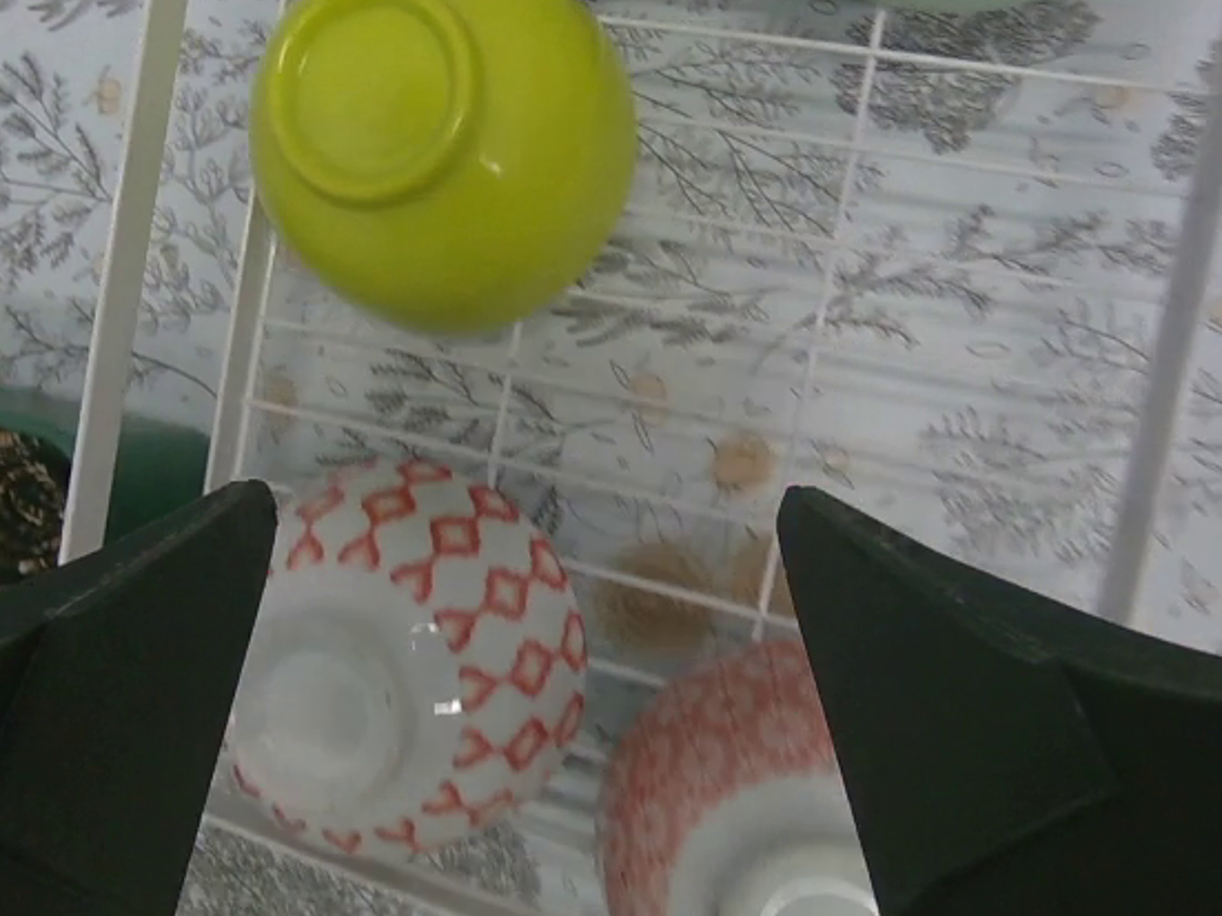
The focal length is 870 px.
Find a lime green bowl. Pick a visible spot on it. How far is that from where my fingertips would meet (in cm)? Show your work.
Where the fingertips would meet: pixel (524, 506), depth ≈ 14.9 cm
Lime green bowl: pixel (444, 138), depth ≈ 19.8 cm
Ahead = object depth - fingertip depth = 19.8 - 14.9 = 4.9 cm
Right of the fingertips ≈ -1.9 cm
Down from the fingertips ≈ -7.8 cm
Total distance = sqrt(ahead^2 + right^2 + down^2) = sqrt(4.9^2 + (-1.9)^2 + (-7.8)^2) = 9.4 cm
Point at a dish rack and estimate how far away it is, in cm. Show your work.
Pixel: (768, 369)
Opposite edges: (221, 389), (1177, 451)
Size in pixels = sqrt((1177 - 221)^2 + (451 - 389)^2) = 958 px
Actual size ≈ 31.1 cm
Distance from the camera = focal length * actual size / size in pixels = 870 * 31.1 / 958 = 28.2 cm
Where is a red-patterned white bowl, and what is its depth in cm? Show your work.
Pixel: (409, 701)
Opposite edges: (372, 855), (464, 480)
Size in pixels = sqrt((464 - 372)^2 + (855 - 480)^2) = 386 px
Actual size ≈ 10.2 cm
Distance from the camera = focal length * actual size / size in pixels = 870 * 10.2 / 386 = 23.0 cm
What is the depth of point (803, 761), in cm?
19.7
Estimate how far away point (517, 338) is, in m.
0.303
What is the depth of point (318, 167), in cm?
20.6
